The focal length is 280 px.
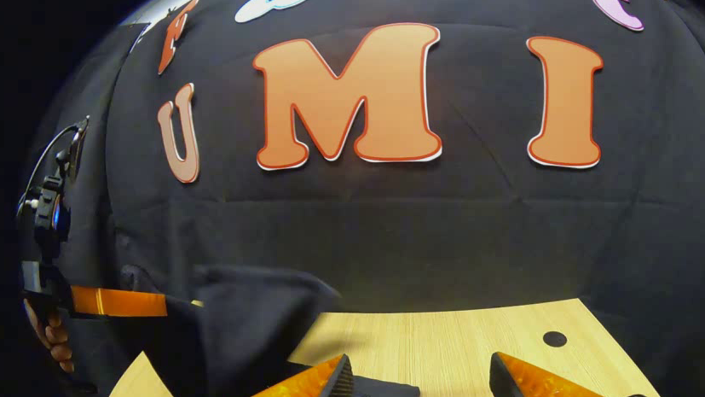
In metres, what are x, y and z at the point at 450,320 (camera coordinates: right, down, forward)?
(0.215, 0.312, 0.534)

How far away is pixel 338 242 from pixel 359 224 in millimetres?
68

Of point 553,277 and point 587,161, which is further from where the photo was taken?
point 553,277

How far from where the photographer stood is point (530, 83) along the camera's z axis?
37.7 cm

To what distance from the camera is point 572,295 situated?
0.492 m

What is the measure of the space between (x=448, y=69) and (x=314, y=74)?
0.789 feet

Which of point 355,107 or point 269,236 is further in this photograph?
point 269,236

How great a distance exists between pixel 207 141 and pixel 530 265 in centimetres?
81.5

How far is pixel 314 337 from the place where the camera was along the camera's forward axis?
54.3 cm

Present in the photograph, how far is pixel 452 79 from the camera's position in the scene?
41.7cm

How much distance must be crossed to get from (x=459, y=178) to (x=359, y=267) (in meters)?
0.304

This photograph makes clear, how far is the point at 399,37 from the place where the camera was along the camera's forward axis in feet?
1.357

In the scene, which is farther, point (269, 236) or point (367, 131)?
point (269, 236)

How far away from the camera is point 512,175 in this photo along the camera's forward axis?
0.443m

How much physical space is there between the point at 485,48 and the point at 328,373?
54.5 cm

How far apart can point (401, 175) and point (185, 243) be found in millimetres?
654

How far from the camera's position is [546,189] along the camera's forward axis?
43.1 centimetres

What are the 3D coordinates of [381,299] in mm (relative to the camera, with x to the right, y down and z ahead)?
(62, 266, 600)

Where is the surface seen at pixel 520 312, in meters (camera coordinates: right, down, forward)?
(0.390, 0.300, 0.503)

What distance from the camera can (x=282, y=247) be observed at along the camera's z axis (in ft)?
2.017

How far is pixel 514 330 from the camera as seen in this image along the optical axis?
0.446 meters
